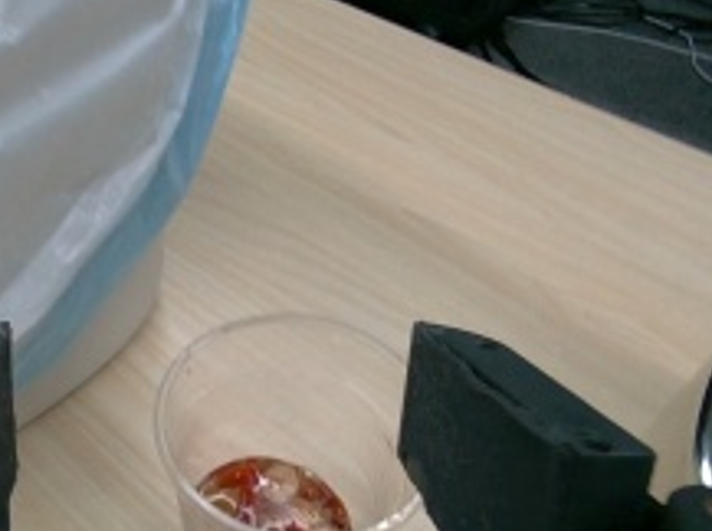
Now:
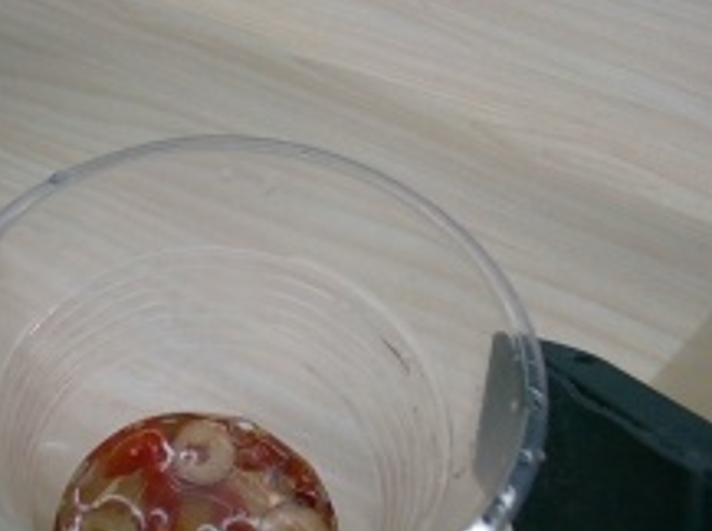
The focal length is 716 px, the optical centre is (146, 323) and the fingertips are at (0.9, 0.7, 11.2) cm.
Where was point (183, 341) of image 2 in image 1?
[279, 414]
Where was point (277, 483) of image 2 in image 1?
[322, 510]
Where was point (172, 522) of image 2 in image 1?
[254, 520]
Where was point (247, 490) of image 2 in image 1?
[303, 510]
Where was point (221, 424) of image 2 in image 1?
[294, 469]
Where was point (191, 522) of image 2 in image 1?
[267, 521]
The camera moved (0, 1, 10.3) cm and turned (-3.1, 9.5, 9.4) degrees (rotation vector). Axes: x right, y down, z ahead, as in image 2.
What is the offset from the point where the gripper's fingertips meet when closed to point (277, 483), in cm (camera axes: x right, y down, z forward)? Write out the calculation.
Same point in image 1: (322, 510)
Lens distortion: small
Corrected for the turn = (322, 510) rotated by (3.1, -9.5, -9.4) degrees = (223, 444)
Parallax in x = 223 - 277 = -54 px
Pixels from centre = 223 - 146 = 77 px
Depth = (focal length * move right - pixels from centre * move ahead) / parallax = (716 * 0 - 77 * 10.3) / (-54) = (0 - 793.1) / (-54) = -793.1 / (-54) = 14.7 cm
Right of the camera = (x - centre x) * depth / focal length = (277 - 146) * 14.7 / 716 = 2.7 cm
Down from the camera = (y - centre y) * depth / focal length = (483 - 323) * 14.7 / 716 = 3.3 cm
Offset = (right, down, depth) - fingertips = (2.7, 3.3, 14.7) - (0.9, 0.7, 11.2) = (1.8, 2.6, 3.5) cm
If I closed now, would that point be between the fingertips? no
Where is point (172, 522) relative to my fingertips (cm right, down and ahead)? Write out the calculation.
Same point in image 1: (254, 520)
Lens distortion: small
Corrected for the turn = (254, 520) rotated by (3.1, -9.5, -9.4) degrees = (161, 466)
Parallax in y = 466 - 522 = -56 px
Pixels from centre = 466 - 323 = 143 px
Depth = (focal length * move down - pixels from centre * move ahead) / parallax = (716 * 1 - 143 * 10.3) / (-56) = (716 - 1472.9) / (-56) = -756.9 / (-56) = 13.5 cm
Right of the camera = (x - centre x) * depth / focal length = (172 - 146) * 13.5 / 716 = 0.5 cm
Down from the camera = (y - centre y) * depth / focal length = (522 - 323) * 13.5 / 716 = 3.8 cm
Offset = (right, down, depth) - fingertips = (0.5, 3.8, 13.5) - (0.9, 0.7, 11.2) = (-0.4, 3.1, 2.3) cm
If I closed now, would that point be between the fingertips? no
